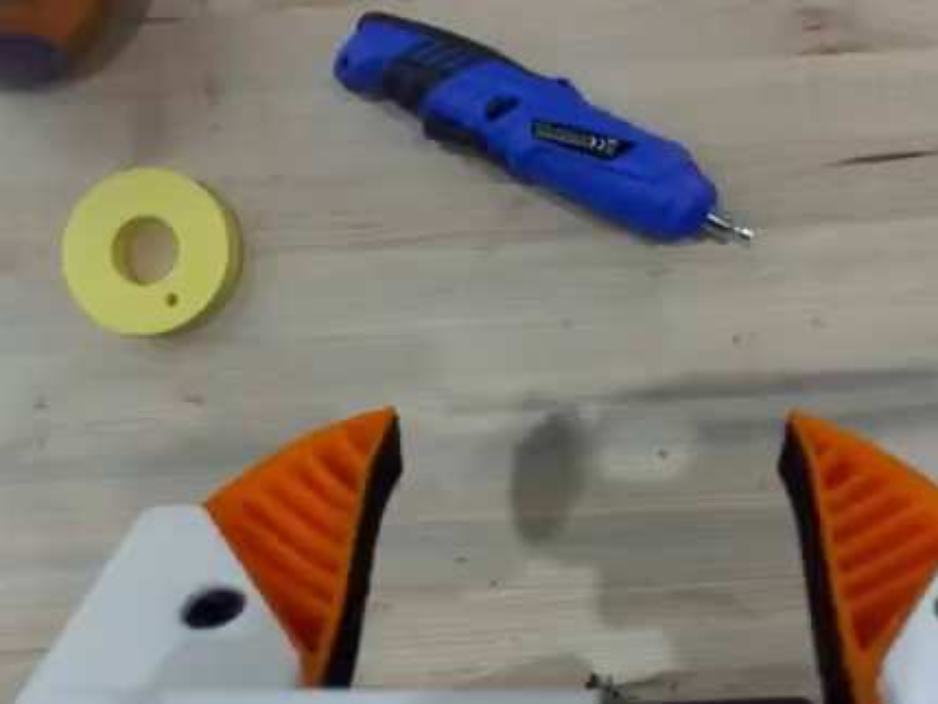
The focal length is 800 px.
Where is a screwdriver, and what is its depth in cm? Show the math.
Pixel: (501, 112)
Opposite edges: (349, 41), (718, 210)
Size in the image = √((718 − 349)² + (210 − 41)²) = 406 px
True size ≈ 20.8 cm
Distance from the camera = focal length × true size ÷ size in the image = 800 × 20.8 ÷ 406 = 41.0 cm
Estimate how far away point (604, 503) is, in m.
0.422
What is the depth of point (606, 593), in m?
0.420
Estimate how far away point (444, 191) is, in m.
0.433
